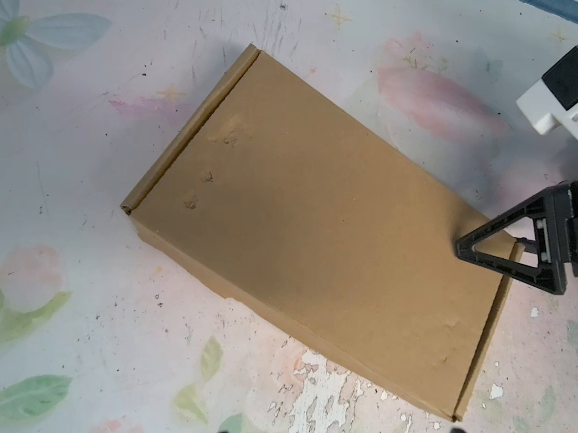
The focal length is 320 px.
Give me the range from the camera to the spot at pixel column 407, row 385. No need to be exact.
The depth of the spot at pixel column 407, row 385 is 22 cm.
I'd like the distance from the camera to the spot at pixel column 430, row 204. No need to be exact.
The camera is separated from the spot at pixel column 430, row 204 by 27 cm.
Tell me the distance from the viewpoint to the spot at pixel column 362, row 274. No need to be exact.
From the lens, the spot at pixel column 362, row 274 is about 24 cm away.
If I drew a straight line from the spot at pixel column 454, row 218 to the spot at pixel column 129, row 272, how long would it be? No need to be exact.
Between the spot at pixel column 454, row 218 and the spot at pixel column 129, row 272, the distance is 27 cm.
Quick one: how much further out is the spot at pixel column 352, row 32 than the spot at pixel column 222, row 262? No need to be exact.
How much farther the spot at pixel column 352, row 32 is than the spot at pixel column 222, row 262 from the camera: 15 cm.
